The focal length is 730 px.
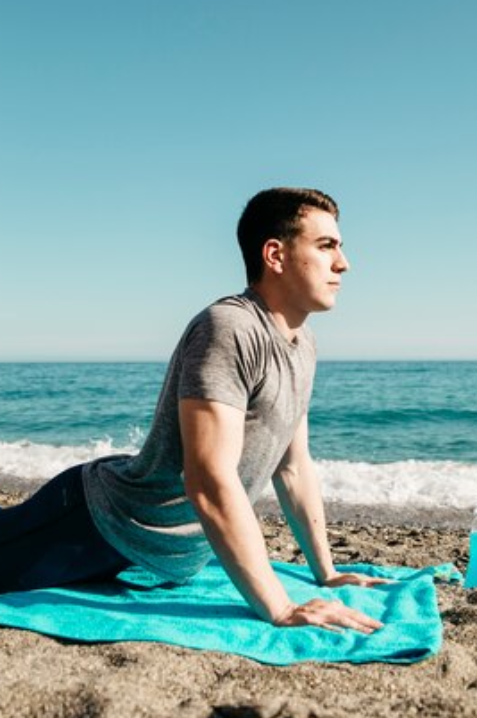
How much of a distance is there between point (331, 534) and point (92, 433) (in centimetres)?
1547

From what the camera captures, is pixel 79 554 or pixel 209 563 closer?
pixel 79 554

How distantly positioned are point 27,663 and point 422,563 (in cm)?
328

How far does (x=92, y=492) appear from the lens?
3330 mm

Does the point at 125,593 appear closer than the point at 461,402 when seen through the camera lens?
Yes

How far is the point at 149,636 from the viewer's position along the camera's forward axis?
295 centimetres

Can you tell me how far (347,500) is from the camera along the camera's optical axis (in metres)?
8.78

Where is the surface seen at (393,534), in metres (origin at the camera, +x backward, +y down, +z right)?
(-6.51, 1.60, 1.41)

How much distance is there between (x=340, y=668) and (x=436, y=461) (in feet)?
37.6

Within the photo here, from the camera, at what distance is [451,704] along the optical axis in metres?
2.30

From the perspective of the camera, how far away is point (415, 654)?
276 centimetres

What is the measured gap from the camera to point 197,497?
2904mm

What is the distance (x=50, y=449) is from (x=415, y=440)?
882 centimetres

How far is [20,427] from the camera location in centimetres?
2279

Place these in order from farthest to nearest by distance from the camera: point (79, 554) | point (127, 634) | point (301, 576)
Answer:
point (301, 576), point (79, 554), point (127, 634)

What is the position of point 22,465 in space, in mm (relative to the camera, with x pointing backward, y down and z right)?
(-12609, 1808, -3635)

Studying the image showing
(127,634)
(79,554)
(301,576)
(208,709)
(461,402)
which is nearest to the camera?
(208,709)

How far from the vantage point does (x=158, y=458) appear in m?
3.16

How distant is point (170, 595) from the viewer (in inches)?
140

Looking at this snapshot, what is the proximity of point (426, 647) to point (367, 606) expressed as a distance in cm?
78

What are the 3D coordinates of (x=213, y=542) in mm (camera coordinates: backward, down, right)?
(-2914, 732, -98)

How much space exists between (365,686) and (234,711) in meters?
0.54

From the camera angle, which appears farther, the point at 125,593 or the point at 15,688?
the point at 125,593
